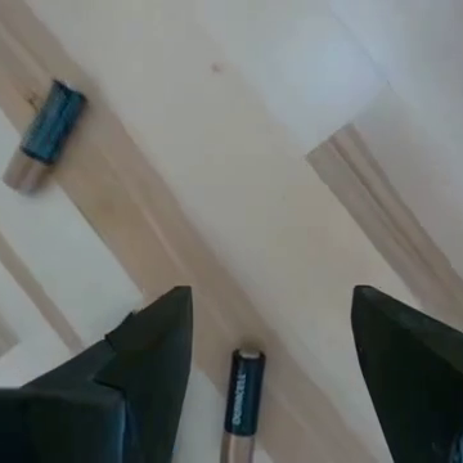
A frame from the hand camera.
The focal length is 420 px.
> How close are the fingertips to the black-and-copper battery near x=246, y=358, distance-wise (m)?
0.067 m
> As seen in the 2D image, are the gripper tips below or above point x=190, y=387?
above
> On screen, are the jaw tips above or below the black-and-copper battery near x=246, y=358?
above
